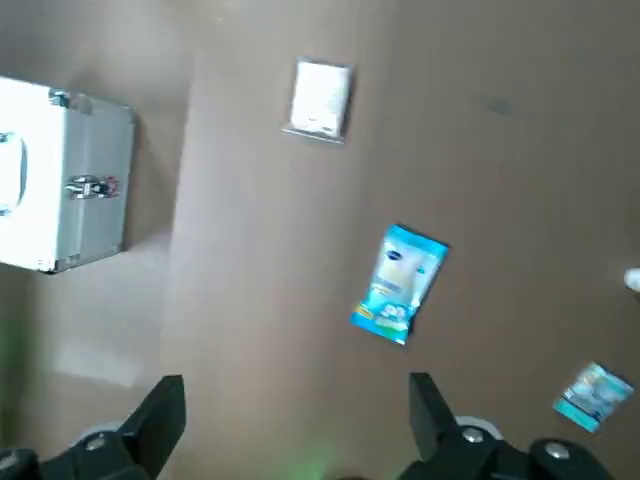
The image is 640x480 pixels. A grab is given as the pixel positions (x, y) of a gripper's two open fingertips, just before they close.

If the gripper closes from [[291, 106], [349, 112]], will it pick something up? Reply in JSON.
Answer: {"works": true}

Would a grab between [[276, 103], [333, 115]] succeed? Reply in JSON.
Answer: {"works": false, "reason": "finger_hits_object"}

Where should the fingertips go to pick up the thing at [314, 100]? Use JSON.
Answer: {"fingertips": [[292, 94], [350, 104]]}

